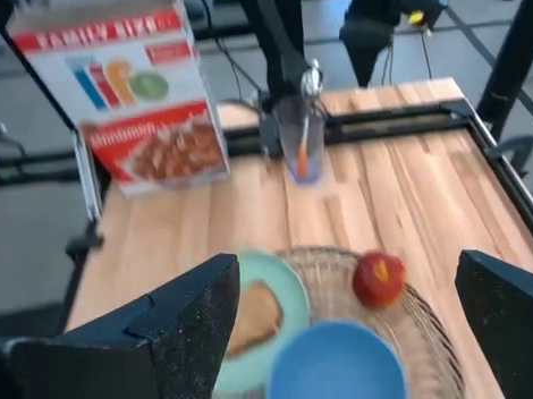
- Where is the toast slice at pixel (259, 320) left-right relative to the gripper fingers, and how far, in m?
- 0.088 m to the left
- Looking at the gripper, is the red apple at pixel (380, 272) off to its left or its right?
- right
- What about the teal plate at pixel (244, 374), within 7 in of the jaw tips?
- no
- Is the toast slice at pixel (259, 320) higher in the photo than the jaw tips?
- no
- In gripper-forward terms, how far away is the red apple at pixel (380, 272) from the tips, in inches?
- 12.1 in
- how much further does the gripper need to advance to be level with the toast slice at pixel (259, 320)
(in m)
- 0.310 m
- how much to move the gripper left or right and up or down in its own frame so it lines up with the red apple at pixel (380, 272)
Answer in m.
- 0.069 m to the right, then 0.197 m down
